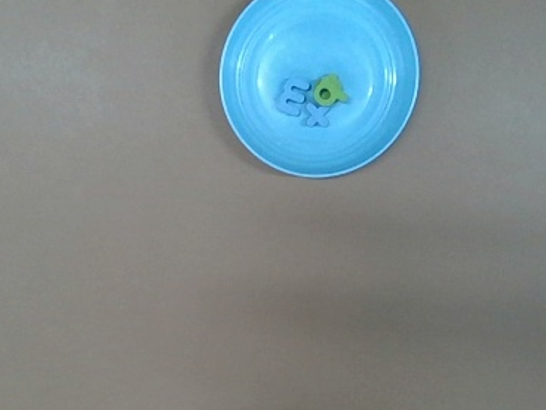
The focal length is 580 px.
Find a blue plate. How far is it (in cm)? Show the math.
Location: (319, 67)
Edges: (248, 147), (391, 3)
Apparent size = √((391 − 248)² + (147 − 3)²) = 203 px
Physical size ≈ 19.9 cm
Depth = focal length × physical size / apparent size = 580 × 19.9 / 203 = 56.9 cm
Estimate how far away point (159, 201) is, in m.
0.626
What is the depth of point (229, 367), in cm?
65.6
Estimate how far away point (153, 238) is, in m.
0.633
